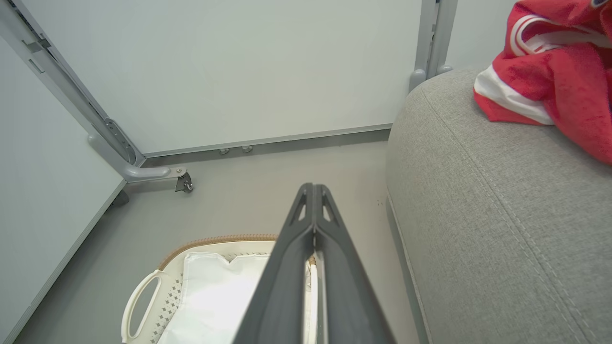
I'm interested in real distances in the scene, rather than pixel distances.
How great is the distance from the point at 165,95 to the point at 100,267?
558 millimetres

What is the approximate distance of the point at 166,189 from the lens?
881 mm

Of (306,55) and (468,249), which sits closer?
(468,249)

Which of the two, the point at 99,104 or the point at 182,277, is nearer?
the point at 182,277

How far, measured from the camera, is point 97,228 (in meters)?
0.805

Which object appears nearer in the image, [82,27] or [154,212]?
[82,27]

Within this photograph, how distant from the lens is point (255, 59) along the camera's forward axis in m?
0.646

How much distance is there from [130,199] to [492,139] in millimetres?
1076

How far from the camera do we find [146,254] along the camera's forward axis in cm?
68.3

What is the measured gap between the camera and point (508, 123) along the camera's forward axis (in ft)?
0.819

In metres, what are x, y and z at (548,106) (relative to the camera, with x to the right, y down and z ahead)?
(0.234, -0.079, 0.217)

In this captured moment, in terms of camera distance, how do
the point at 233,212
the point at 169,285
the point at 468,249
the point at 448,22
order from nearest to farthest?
1. the point at 468,249
2. the point at 169,285
3. the point at 448,22
4. the point at 233,212

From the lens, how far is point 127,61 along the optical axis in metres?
0.664

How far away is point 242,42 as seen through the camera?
2.020 ft

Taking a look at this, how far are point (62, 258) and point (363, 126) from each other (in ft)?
3.078

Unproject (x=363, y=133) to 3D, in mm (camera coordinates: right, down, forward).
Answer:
(215, -208, 886)

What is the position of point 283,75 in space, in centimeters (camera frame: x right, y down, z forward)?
(-6.5, -32.3, 67.2)

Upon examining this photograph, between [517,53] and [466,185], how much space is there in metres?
0.144

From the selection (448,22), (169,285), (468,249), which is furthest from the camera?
(448,22)

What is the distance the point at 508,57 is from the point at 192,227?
787 mm

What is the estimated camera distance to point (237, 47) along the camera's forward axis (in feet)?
2.045

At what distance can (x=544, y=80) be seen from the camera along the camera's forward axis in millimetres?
210

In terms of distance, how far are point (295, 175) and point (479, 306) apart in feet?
2.103
